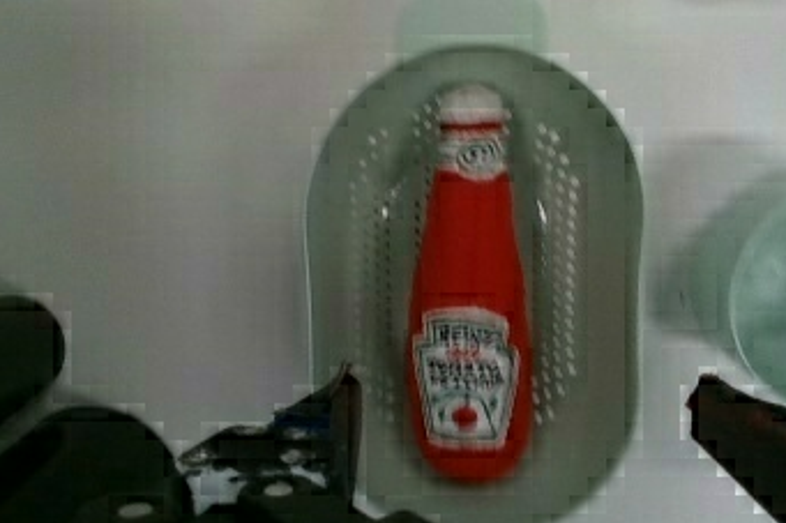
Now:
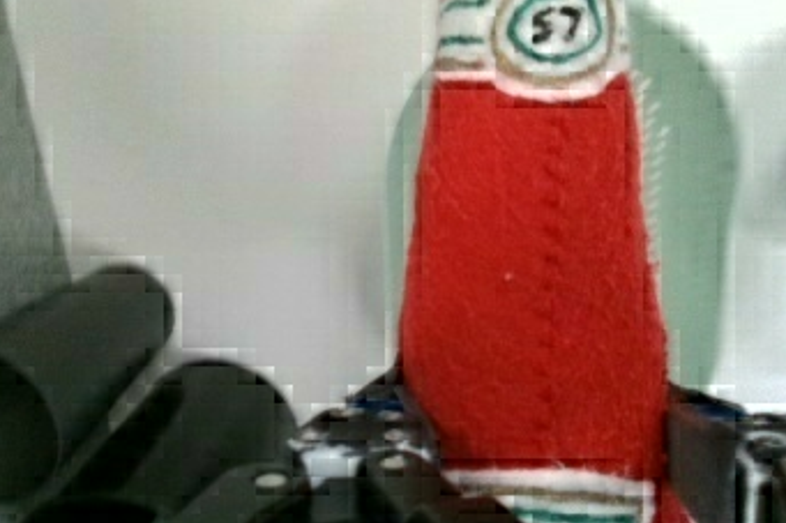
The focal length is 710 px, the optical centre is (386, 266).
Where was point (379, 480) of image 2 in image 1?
on the gripper
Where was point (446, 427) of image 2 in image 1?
moved
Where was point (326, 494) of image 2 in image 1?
on the gripper
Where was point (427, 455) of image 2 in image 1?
on the gripper
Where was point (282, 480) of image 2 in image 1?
on the gripper
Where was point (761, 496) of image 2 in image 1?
on the gripper
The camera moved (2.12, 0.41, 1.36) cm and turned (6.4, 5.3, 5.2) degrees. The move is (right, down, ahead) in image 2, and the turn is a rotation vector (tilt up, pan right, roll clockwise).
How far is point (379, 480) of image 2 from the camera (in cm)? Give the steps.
In image 1: it moves with the camera, so can't triangulate
Depth ~ 10.4 cm
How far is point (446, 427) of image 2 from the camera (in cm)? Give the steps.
In image 1: it moved, so can't triangulate
Depth ~ 14.0 cm
